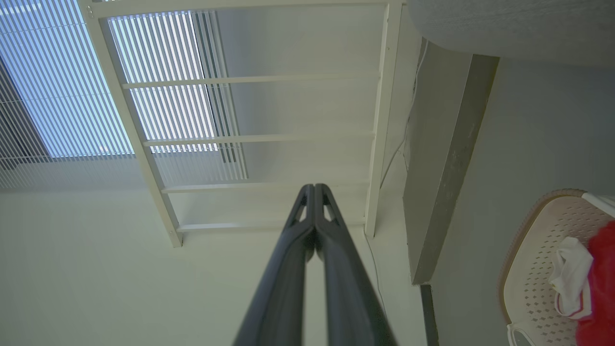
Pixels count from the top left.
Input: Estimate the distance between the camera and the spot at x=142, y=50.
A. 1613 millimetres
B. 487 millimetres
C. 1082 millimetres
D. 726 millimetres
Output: D
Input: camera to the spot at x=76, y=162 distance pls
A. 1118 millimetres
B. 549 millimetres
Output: A
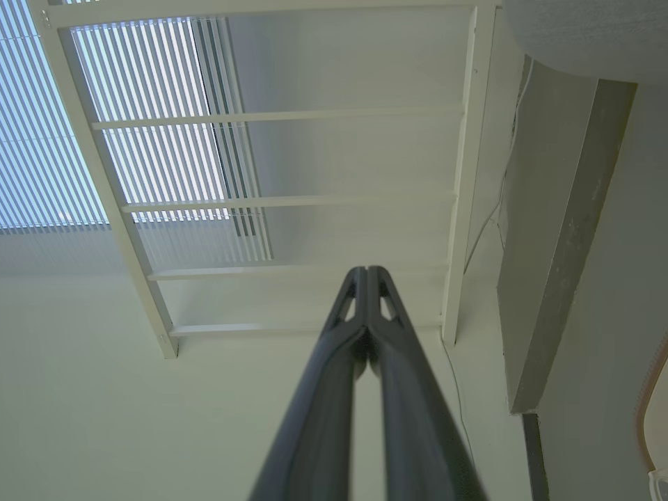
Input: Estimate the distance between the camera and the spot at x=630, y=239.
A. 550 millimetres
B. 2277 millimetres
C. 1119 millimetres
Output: A
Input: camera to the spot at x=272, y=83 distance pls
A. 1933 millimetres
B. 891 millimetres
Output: B
